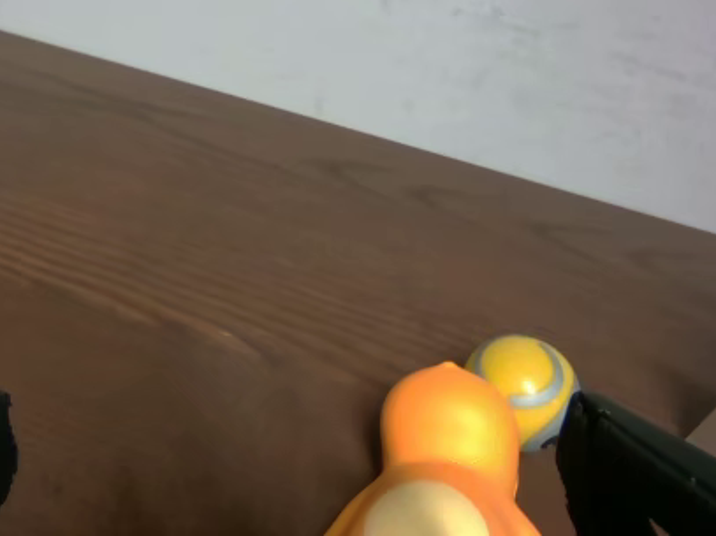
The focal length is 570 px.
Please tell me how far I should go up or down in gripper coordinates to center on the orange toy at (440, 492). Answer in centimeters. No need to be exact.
Go 10 centimeters down.
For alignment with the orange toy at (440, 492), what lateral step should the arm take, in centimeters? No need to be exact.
Close to 6 centimeters to the right.
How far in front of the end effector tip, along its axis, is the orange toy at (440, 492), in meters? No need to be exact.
Roughly 0.07 meters.
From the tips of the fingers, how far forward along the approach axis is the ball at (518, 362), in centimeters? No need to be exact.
Roughly 15 centimeters ahead of the tips.
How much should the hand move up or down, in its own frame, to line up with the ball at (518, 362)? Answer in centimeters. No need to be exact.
Shift 12 centimeters down.
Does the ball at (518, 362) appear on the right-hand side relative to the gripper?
yes
